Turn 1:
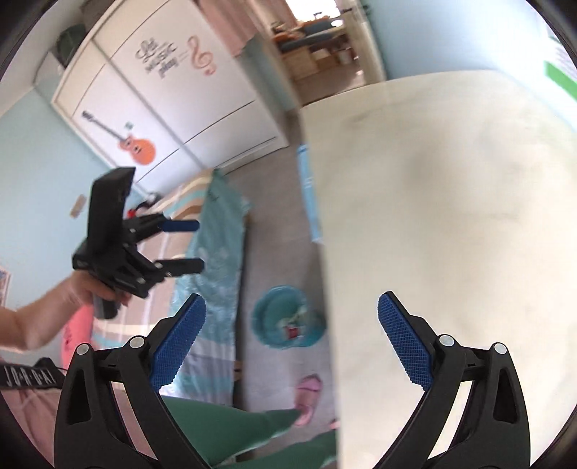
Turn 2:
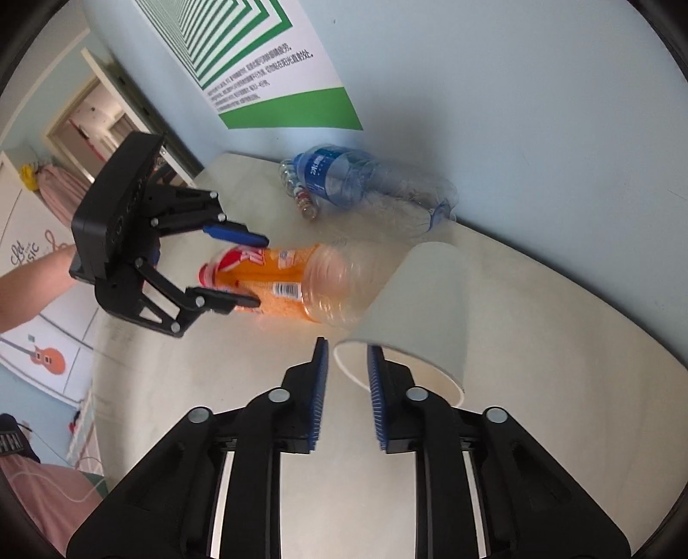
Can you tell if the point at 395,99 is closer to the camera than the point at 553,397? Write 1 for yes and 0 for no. 0
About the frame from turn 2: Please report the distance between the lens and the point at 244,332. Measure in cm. 23.7
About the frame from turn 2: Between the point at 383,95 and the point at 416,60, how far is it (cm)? 5.4
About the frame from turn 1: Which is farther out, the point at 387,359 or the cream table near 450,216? cream table near 450,216
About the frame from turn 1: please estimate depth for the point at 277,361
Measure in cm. 91.2
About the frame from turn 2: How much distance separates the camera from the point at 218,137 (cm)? 67.2
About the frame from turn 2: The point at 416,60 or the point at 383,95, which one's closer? point at 416,60
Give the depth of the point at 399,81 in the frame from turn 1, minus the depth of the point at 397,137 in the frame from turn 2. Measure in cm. 19.4
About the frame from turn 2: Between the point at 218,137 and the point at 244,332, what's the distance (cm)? 73.5
